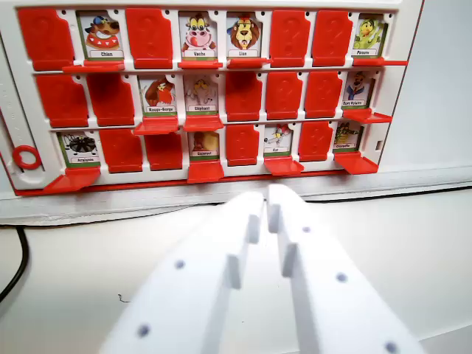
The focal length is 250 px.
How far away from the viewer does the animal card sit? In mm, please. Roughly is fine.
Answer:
219 mm
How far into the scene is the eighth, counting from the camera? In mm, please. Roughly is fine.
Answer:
223 mm
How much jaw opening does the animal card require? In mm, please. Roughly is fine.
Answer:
24 mm
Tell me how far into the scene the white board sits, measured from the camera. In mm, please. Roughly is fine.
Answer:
224 mm
